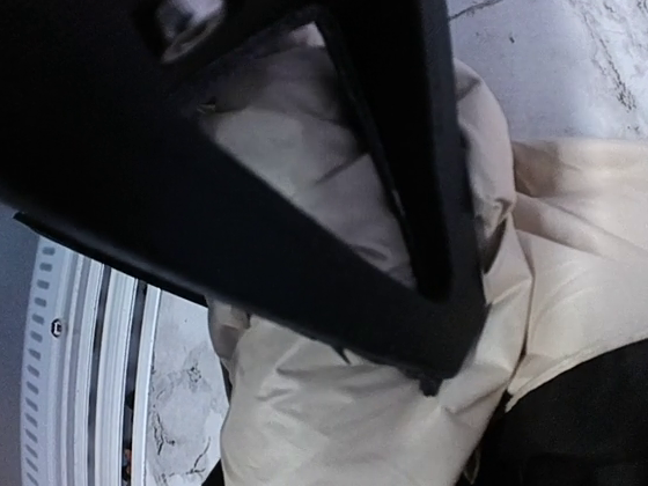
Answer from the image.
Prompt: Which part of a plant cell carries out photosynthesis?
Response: Photosynthesis takes place in the chloroplasts.

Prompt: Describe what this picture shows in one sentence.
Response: A black gripper part with a triangular opening is in front of crumpled beige fabric, with a pale marbled surface behind and a white slotted strip at the lower left.

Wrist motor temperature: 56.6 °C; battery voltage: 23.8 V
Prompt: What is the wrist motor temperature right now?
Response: The wrist motor temperature is 56.6 °C.

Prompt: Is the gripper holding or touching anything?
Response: It appears to be touching or pressed up against some beige fabric.

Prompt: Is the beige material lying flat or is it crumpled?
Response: Bunched up and creased

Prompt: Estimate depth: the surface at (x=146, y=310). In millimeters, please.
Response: roughly 161 mm

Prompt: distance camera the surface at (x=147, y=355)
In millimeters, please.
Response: roughly 155 mm

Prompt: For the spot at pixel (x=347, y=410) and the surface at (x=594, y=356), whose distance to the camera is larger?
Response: the surface at (x=594, y=356)

